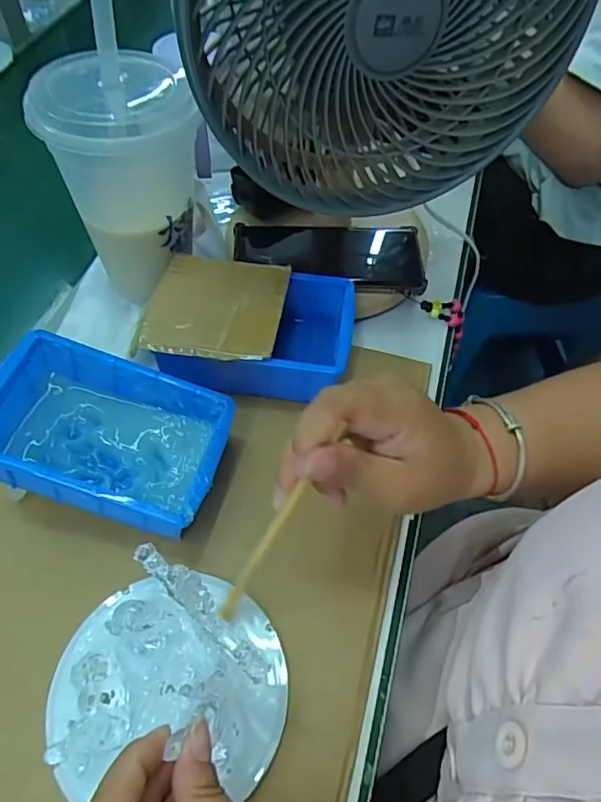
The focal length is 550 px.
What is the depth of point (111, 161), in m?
0.380
